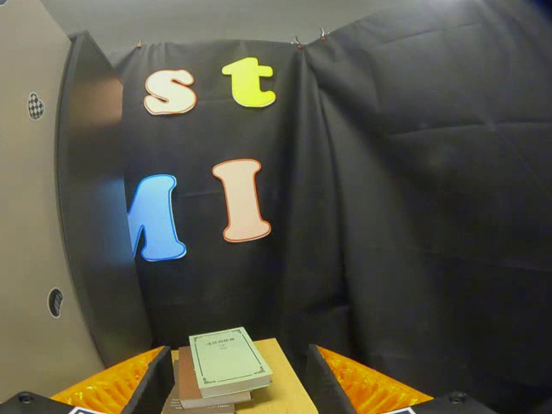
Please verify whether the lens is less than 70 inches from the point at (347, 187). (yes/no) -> yes
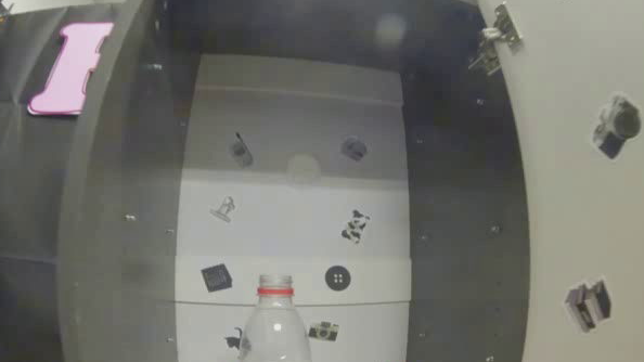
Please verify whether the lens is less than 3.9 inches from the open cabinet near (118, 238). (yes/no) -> no
